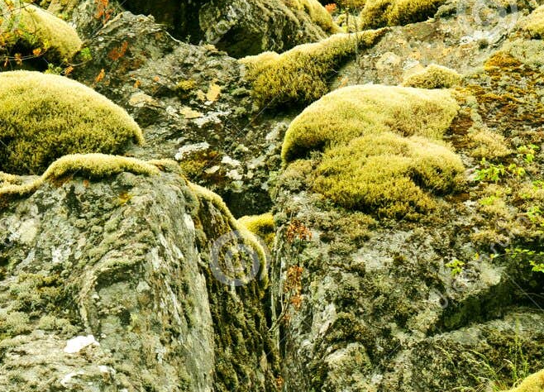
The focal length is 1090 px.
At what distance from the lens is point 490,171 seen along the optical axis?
11791mm

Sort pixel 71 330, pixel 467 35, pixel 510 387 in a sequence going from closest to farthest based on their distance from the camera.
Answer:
1. pixel 71 330
2. pixel 510 387
3. pixel 467 35

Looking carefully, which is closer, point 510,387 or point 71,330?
point 71,330

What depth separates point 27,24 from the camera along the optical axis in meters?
15.6

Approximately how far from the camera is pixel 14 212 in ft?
28.5

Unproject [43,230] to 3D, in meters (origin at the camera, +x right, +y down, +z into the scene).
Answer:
(-1.73, 0.26, 8.48)

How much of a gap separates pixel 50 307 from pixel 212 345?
1.32 m

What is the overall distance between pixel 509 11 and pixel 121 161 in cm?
844

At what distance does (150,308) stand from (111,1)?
9.99 metres

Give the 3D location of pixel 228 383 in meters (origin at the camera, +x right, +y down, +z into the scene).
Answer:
(-0.33, 1.46, 8.65)

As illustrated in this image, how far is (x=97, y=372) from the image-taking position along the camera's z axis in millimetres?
7240

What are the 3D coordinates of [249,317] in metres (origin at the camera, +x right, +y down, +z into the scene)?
(-0.19, 1.07, 9.71)

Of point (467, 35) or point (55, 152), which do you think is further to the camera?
point (467, 35)

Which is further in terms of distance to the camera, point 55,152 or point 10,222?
point 55,152

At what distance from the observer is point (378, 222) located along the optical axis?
11013 millimetres

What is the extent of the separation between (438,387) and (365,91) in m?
4.49

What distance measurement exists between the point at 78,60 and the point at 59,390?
30.5ft

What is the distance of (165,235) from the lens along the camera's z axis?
329 inches

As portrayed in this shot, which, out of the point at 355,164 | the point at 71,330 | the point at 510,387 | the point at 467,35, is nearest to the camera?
the point at 71,330

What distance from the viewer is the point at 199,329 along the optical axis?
27.5ft

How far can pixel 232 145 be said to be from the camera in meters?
14.0

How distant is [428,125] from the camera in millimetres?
12517

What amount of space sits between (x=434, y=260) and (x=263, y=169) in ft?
11.7
